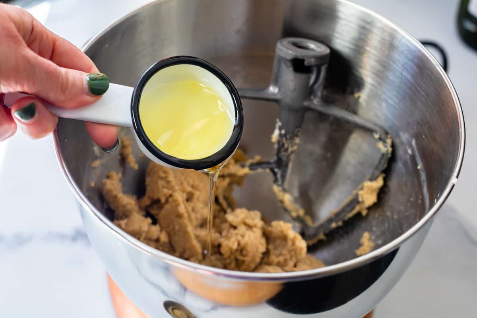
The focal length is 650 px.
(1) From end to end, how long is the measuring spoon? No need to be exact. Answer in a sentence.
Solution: Measured end to end, the measuring spoon is approximately 115 millimetres.
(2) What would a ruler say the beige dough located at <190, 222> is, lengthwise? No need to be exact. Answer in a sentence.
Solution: From one end to the other, the beige dough located at <190, 222> is roughly 144 millimetres.
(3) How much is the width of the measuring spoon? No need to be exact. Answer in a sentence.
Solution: The true width of the measuring spoon is 48 millimetres.
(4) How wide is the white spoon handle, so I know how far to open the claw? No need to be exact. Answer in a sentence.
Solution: The width of the white spoon handle is 20 millimetres.
